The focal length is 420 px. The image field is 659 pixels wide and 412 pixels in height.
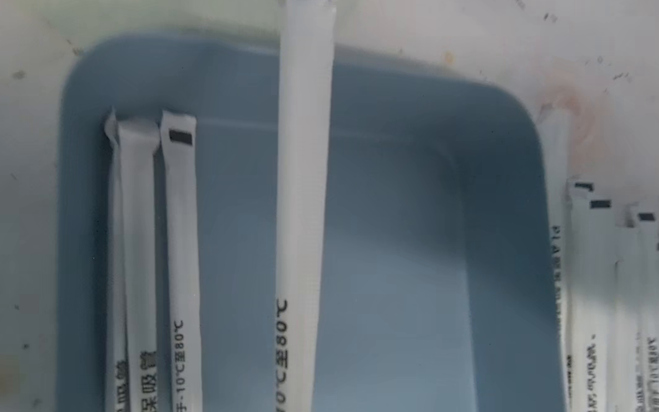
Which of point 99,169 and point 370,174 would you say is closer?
point 99,169

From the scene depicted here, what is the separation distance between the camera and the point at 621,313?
9.93 inches

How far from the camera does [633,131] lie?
0.951 feet

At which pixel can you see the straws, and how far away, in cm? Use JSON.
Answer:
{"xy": [301, 198], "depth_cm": 10.1}

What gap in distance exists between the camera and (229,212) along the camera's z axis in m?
0.163

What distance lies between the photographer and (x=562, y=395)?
6.80 inches

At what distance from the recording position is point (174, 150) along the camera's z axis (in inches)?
6.01

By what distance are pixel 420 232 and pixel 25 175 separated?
6.51 inches

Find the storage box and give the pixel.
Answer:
[76, 224]

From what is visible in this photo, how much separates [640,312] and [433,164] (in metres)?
0.159

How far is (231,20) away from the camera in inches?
7.13

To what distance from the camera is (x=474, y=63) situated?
0.239 m

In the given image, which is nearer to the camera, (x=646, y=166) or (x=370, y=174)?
(x=370, y=174)

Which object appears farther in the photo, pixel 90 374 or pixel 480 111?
pixel 480 111

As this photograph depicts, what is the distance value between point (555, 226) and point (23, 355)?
0.822ft

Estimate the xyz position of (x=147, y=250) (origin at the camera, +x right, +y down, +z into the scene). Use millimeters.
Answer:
(-67, 16, 145)

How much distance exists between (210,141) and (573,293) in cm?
20.1

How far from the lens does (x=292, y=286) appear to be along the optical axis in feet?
0.323

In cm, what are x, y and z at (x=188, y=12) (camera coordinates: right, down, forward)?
(-6.0, -7.5, 17.3)
